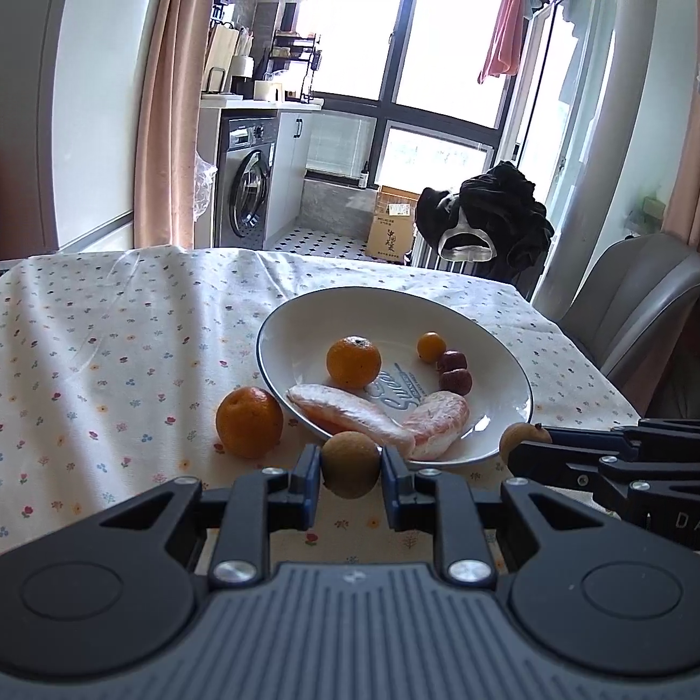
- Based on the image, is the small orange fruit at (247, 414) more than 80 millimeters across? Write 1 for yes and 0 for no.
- 0
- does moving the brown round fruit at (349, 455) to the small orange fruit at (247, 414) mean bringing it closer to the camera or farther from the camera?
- Farther
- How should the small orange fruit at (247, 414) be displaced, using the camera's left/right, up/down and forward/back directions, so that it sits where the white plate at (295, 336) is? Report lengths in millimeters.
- Right by 15 millimeters, up by 49 millimeters and forward by 88 millimeters
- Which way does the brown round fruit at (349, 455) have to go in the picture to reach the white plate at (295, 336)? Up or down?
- Up
